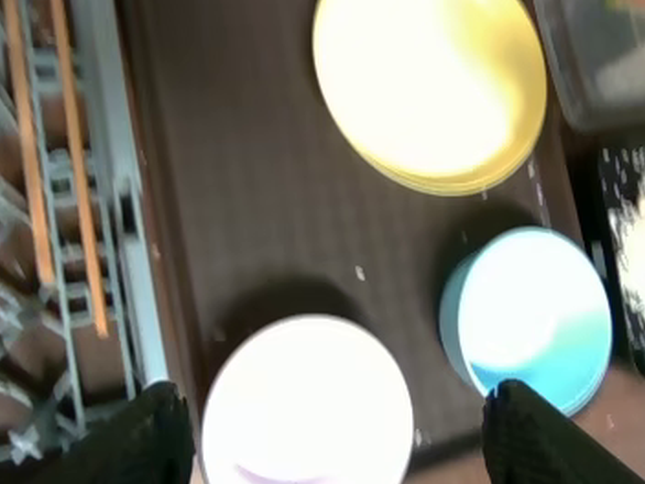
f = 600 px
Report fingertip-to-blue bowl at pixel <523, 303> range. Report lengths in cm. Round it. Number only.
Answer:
37
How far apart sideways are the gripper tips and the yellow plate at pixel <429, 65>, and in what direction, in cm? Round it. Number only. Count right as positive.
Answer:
+7
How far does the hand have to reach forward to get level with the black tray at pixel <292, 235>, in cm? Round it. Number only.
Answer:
26
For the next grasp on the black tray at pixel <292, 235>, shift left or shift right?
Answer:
left
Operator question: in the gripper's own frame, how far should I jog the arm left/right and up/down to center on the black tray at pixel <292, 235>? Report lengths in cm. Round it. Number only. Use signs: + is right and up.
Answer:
[-2, -12]
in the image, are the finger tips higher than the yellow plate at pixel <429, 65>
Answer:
no
